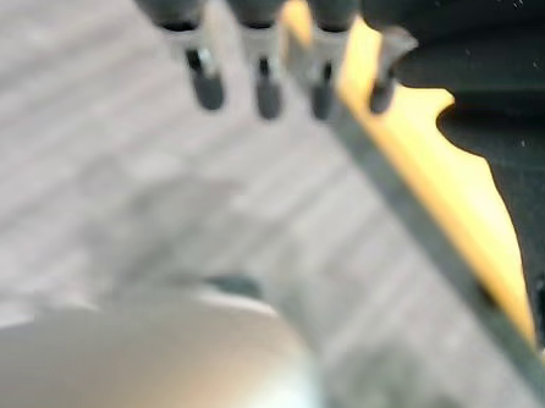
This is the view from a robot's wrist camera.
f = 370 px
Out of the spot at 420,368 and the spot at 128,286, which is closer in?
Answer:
the spot at 128,286
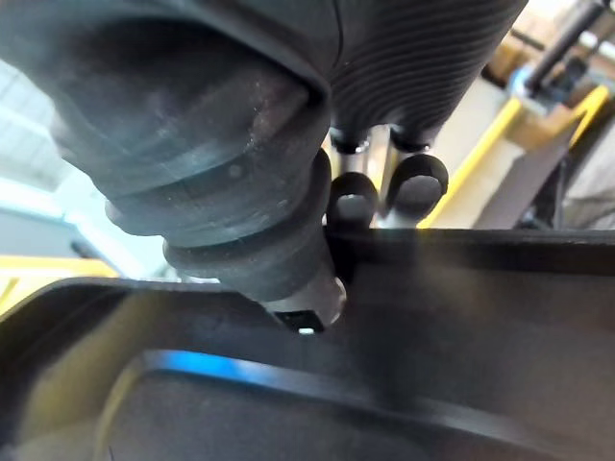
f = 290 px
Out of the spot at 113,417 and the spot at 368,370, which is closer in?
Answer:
the spot at 368,370
